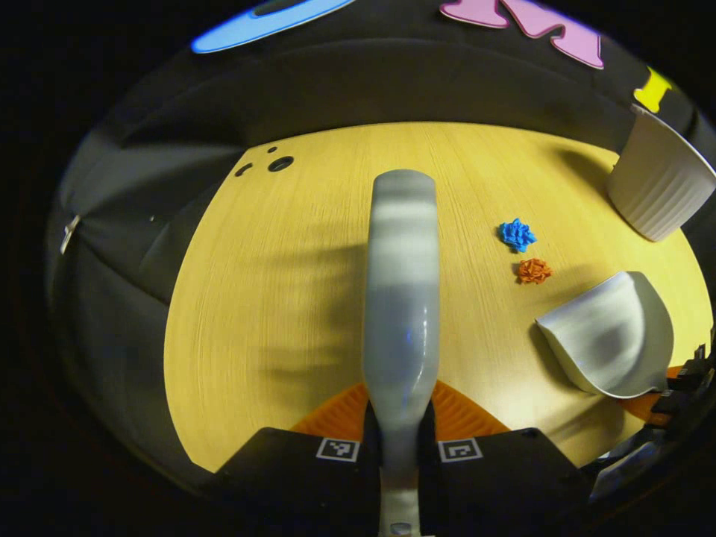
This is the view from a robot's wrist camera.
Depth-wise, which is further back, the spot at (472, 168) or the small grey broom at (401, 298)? the spot at (472, 168)
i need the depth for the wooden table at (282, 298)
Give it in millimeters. 262 mm
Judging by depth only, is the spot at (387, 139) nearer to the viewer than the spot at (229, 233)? no
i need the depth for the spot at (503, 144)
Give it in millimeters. 359 mm
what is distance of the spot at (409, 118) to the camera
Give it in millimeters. 421 mm
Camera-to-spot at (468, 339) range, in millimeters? 201 mm
